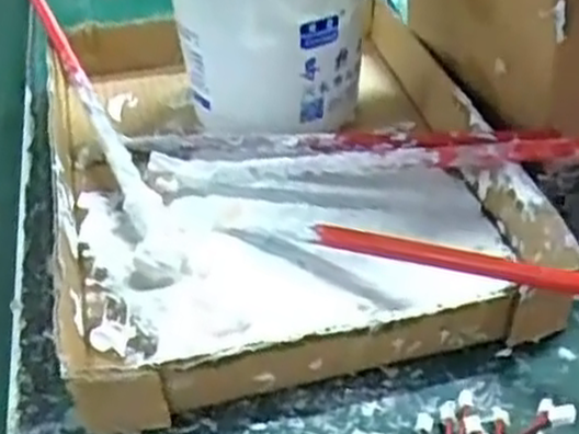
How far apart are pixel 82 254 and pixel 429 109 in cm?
22.8

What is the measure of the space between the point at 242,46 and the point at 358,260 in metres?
0.143

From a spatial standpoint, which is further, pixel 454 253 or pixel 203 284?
pixel 203 284

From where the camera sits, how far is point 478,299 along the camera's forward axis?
1.245 ft

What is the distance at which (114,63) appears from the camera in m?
0.620

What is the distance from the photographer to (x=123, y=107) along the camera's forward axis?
58.9 centimetres

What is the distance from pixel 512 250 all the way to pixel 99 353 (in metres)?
0.210

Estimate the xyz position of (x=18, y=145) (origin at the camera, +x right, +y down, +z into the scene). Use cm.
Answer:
(-17.3, -4.6, 56.8)

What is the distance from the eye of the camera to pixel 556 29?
442 mm

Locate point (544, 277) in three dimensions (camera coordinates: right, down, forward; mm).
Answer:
(108, 26, 366)

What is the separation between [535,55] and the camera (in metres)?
0.479

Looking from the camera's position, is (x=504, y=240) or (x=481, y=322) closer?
(x=481, y=322)

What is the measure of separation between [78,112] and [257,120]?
0.369 ft

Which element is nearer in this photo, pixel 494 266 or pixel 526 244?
pixel 494 266

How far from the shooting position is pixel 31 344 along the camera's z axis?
16.79 inches

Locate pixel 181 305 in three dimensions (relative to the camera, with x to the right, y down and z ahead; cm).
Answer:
(-5.2, 4.3, 42.7)

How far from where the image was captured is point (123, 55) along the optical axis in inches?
24.23

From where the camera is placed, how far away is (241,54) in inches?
19.42

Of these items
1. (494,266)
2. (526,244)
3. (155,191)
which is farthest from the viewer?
(155,191)

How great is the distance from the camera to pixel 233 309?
41.5 centimetres

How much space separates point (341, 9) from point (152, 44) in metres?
0.163

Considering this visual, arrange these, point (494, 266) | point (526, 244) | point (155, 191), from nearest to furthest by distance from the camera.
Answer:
point (494, 266), point (526, 244), point (155, 191)

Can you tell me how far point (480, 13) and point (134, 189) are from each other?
221 mm
